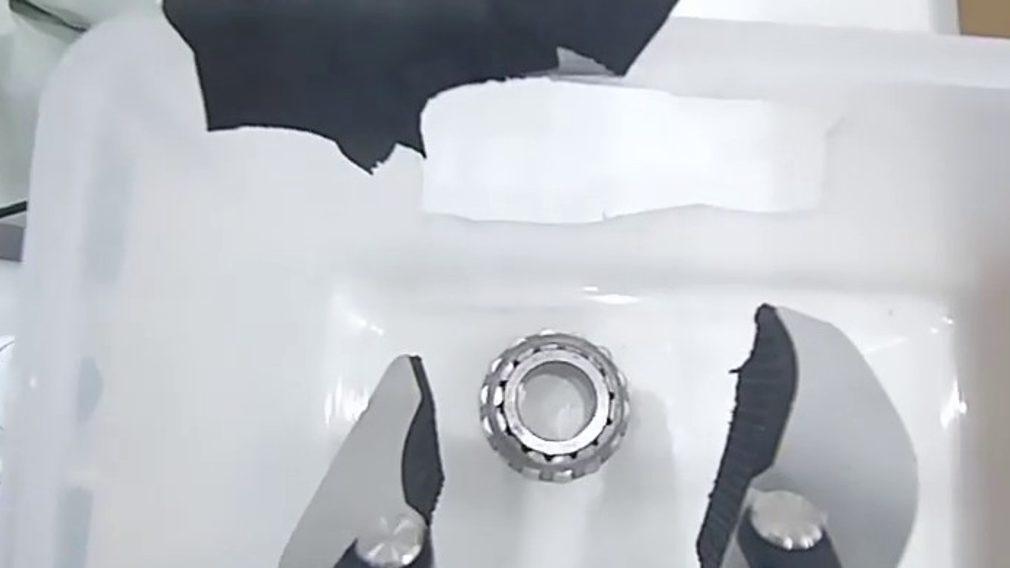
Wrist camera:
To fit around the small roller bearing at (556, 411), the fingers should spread 4 cm.
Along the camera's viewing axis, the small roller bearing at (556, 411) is 18 cm out.
